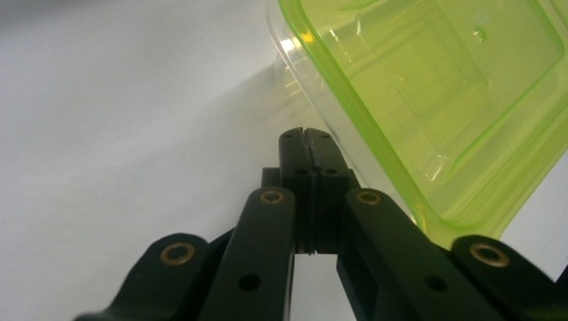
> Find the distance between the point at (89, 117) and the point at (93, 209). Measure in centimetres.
3.5
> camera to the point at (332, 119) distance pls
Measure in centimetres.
13.6
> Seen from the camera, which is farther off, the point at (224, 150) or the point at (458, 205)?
point at (458, 205)
